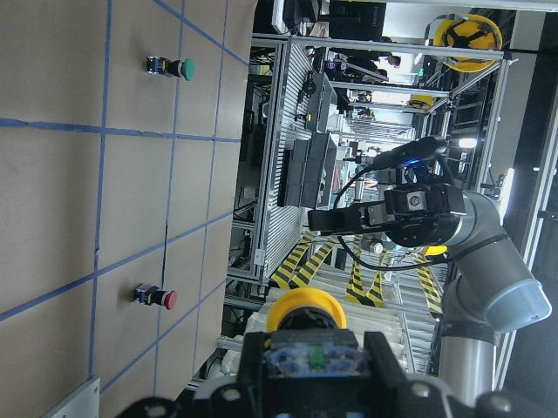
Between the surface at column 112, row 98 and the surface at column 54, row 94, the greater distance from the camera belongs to the surface at column 112, row 98.
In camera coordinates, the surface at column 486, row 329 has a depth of 56.2cm.
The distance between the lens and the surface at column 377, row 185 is 47.7cm.
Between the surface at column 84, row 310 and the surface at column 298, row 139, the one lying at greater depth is the surface at column 298, row 139.
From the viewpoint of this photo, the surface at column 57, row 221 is 57.4cm away.
